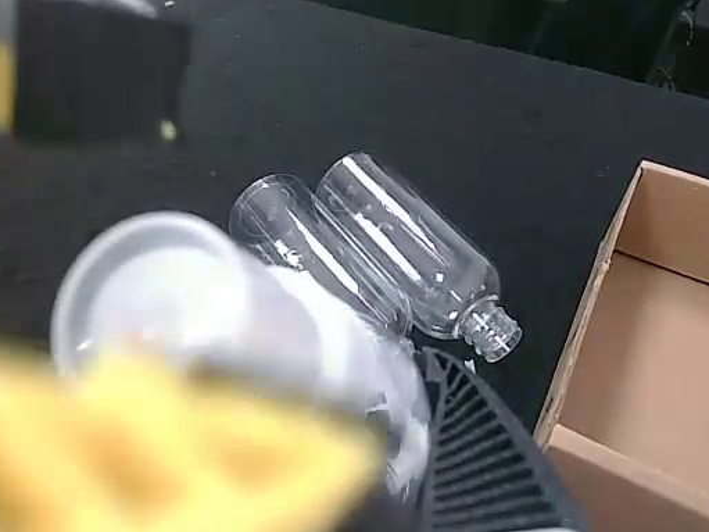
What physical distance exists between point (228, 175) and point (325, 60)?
115 millimetres

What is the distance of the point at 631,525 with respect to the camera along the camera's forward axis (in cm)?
20.9

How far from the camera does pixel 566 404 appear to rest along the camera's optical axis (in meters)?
0.247

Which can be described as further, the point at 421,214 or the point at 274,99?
the point at 274,99

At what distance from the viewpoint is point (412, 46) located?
1.305 ft

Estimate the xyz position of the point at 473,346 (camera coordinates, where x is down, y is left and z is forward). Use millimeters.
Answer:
(33, -48, 257)

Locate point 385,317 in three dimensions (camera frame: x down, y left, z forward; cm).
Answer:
(2.0, -1.2, 24.0)

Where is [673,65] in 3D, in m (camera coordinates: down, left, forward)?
(-0.519, -0.827, 1.663)

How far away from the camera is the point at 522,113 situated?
358mm

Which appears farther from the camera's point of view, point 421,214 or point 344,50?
point 344,50

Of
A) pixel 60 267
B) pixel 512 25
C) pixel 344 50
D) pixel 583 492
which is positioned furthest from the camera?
pixel 512 25

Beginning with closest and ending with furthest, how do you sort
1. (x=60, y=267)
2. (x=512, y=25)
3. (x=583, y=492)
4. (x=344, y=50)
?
(x=583, y=492), (x=60, y=267), (x=344, y=50), (x=512, y=25)

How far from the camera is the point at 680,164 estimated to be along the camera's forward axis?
0.335 m

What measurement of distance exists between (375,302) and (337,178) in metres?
0.066

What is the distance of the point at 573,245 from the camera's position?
11.72 inches

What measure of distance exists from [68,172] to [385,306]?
187 millimetres

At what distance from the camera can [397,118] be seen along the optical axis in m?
0.354

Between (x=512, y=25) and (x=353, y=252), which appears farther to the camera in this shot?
(x=512, y=25)

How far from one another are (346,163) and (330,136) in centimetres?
6.5

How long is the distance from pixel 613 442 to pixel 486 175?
0.145 m

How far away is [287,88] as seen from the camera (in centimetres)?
36.9

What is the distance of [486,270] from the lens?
0.258m

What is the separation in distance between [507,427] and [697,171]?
0.287 meters
